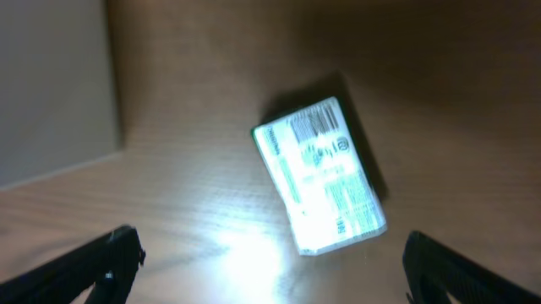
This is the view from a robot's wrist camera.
Depth to the spot at (177,173), please. No need to be exact.
20 centimetres
How far is the spot at (177,173) to the spot at (502,31)? No need to be exact.
23 centimetres
Report the depth value at the spot at (515,105). No need to be exact.
17 centimetres
In this picture, how far from the camera is the spot at (518,271)? No need to be exact.
18 centimetres
If you stretched a string from the spot at (518,271) straight to the spot at (267,45), how long would it be? No need to be exact.
23 centimetres
